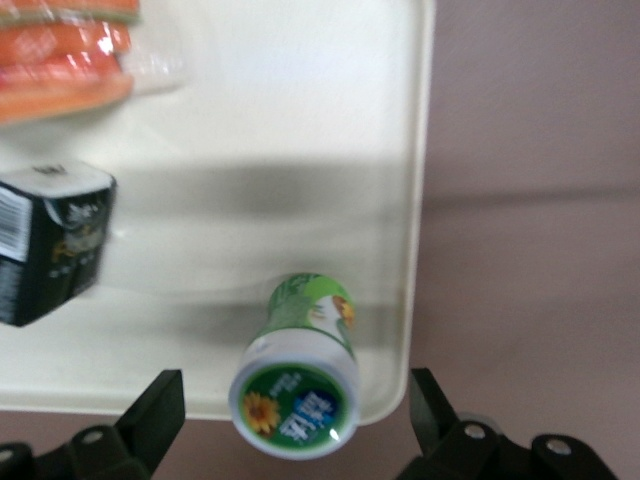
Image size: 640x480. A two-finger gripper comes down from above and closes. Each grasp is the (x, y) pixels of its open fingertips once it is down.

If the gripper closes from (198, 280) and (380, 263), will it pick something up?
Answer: No

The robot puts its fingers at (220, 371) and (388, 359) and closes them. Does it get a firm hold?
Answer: Yes

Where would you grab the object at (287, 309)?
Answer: [[223, 351], [380, 377]]

